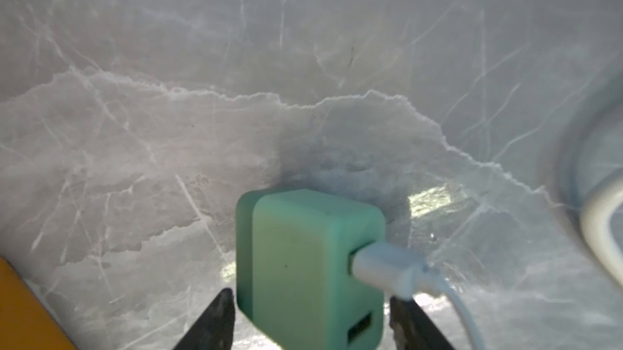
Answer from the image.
### Please tell me how far I should go up or down in the end effector's frame to center on the pale green plug adapter.
up by 3.5 cm

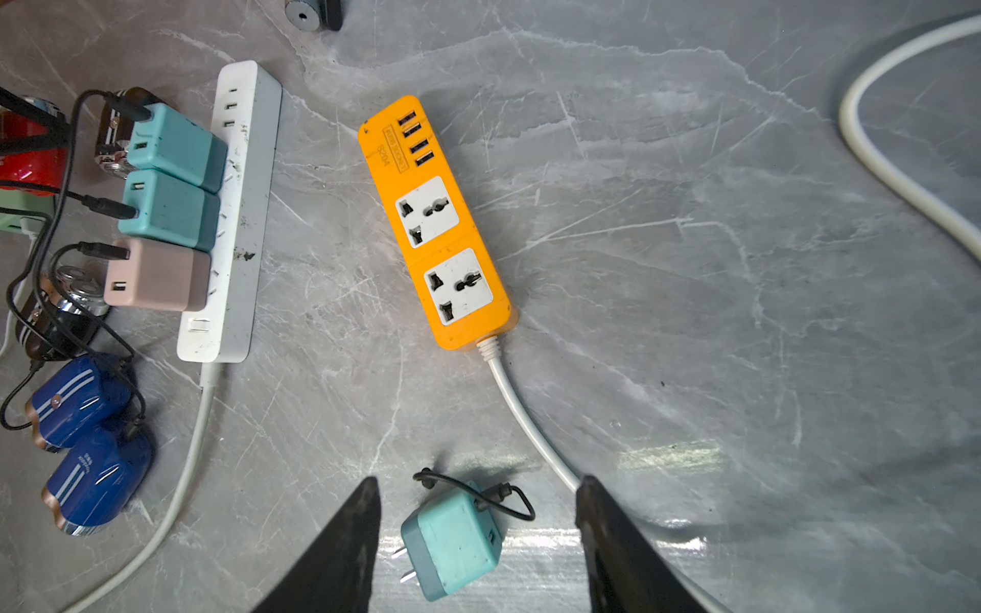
### Please tell me how far I should go up or down in the end effector's frame to center on the teal adapter at pixel (171,145).
up by 7.1 cm

